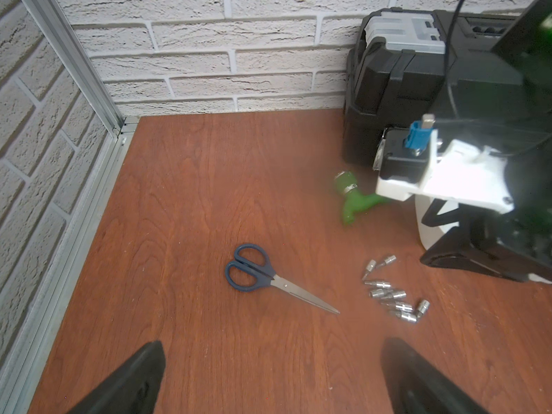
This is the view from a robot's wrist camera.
Q1. I need the approach-axis distance from the fingertips to the green plastic tap at x=357, y=202.
A1. I'd say 28.6 cm.

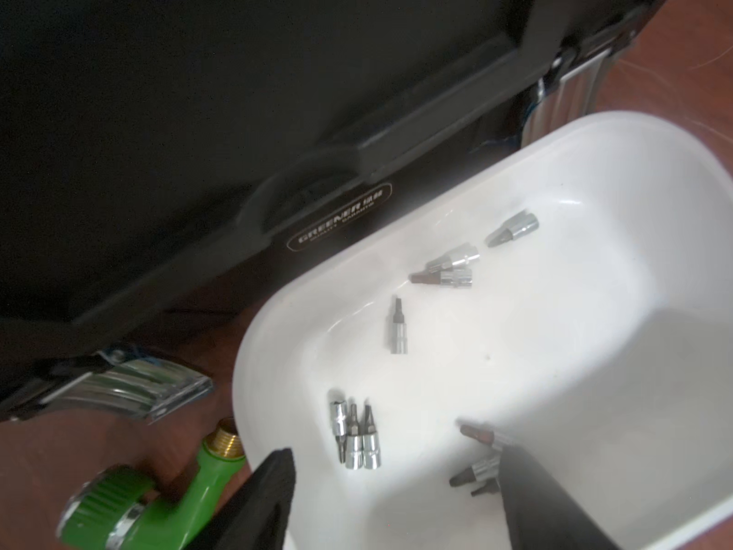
Q2. I need the approach-axis distance from the fingertips to the white storage box at x=637, y=340.
A2. I'd say 9.0 cm.

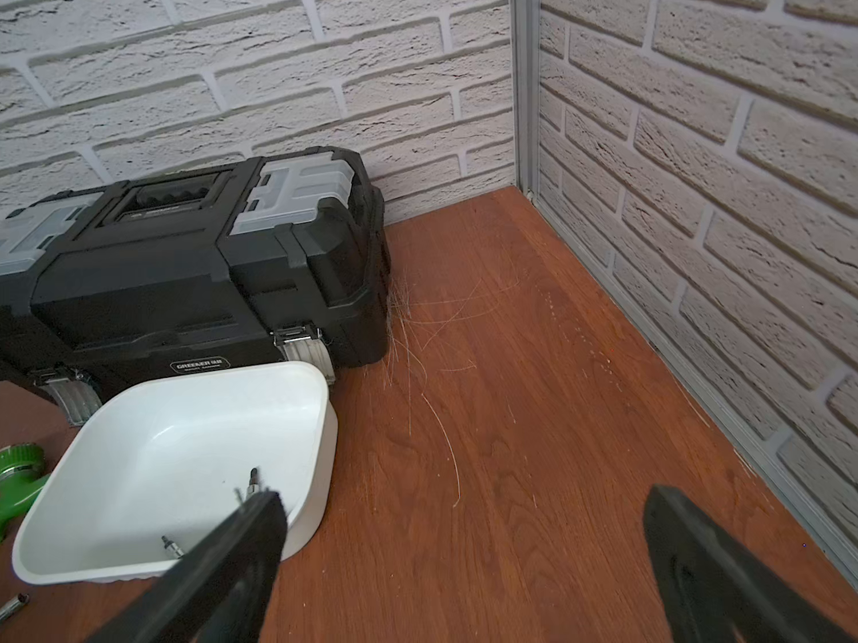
Q3. I need the approach-axis distance from the fingertips to the black toolbox at x=125, y=284.
A3. I'd say 24.5 cm.

